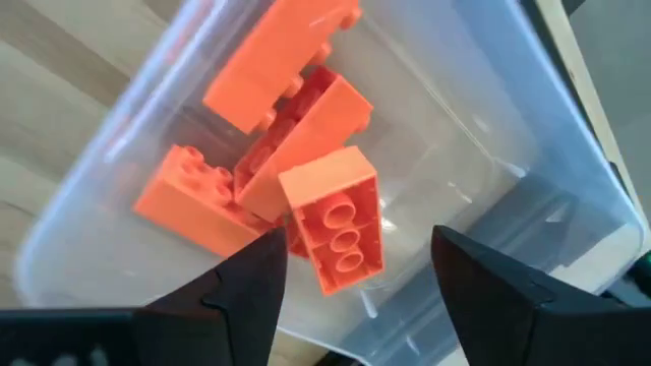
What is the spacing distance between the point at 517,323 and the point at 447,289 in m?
0.030

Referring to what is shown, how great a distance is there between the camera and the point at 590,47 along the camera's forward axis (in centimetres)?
113.3

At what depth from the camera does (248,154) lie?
0.155 metres

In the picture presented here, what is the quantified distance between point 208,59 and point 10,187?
4.01 inches

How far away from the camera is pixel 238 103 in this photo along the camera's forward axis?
4.52 inches

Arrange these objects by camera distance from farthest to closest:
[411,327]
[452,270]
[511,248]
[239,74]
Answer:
[411,327], [511,248], [239,74], [452,270]

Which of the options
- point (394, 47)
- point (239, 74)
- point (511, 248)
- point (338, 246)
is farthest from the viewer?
point (511, 248)

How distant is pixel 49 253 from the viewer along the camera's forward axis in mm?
159

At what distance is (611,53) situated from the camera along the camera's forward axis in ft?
3.835

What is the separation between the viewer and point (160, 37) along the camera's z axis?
0.424ft

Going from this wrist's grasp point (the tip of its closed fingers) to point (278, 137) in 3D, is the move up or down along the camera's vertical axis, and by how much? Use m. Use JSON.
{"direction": "up", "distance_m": 0.037}

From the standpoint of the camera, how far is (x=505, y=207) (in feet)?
0.716

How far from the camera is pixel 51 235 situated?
155mm

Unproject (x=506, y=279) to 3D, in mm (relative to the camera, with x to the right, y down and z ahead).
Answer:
(36, 20, 68)

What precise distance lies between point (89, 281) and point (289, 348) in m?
0.136

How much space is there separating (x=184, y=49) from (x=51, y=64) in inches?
1.92

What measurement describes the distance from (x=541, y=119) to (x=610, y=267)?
197mm

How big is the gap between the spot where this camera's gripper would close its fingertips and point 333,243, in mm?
24

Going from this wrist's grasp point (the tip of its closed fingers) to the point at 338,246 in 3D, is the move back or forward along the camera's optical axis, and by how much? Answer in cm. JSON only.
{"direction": "forward", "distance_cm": 2.4}

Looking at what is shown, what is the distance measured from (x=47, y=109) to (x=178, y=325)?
135 millimetres

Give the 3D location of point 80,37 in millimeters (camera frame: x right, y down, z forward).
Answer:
(-94, -55, 123)

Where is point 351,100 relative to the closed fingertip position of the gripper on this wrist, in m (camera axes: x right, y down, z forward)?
(-0.003, -0.050, 0.014)

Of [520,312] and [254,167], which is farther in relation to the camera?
[254,167]

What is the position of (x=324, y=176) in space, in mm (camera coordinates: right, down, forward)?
(-2, -3, 122)

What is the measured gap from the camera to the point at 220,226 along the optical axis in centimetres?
13.7

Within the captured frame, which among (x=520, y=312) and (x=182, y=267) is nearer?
(x=520, y=312)

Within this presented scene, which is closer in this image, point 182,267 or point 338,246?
point 338,246
